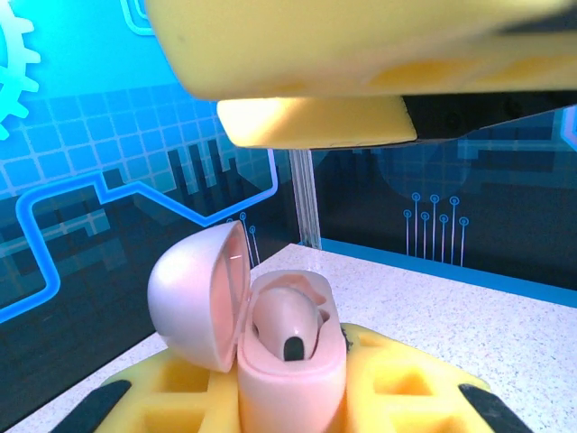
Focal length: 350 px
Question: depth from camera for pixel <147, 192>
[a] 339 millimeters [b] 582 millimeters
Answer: b

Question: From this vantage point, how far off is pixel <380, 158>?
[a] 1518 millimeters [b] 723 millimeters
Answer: b

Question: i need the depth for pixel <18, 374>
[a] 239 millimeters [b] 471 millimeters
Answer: b

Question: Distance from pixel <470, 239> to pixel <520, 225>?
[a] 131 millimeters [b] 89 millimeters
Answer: b

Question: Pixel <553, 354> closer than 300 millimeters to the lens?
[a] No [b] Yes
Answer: a

